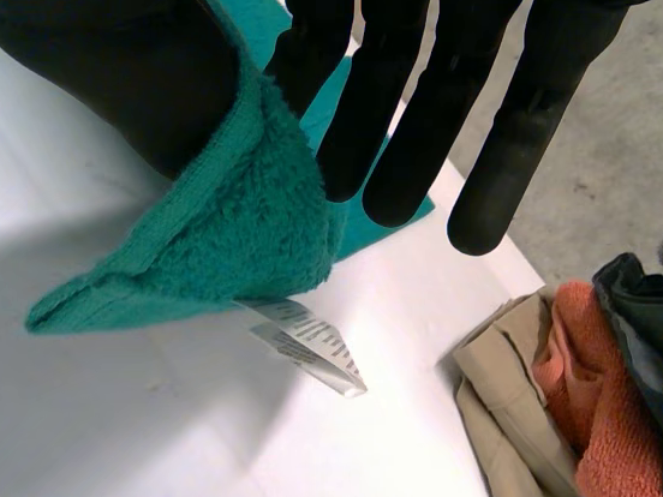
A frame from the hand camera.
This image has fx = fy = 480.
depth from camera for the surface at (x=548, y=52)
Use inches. 4.3 in
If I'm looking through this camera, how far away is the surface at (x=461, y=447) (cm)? 26.0 cm
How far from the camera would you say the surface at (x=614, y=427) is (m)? 0.225 m
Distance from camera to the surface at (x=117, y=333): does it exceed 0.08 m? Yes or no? yes
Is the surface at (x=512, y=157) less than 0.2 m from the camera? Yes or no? yes
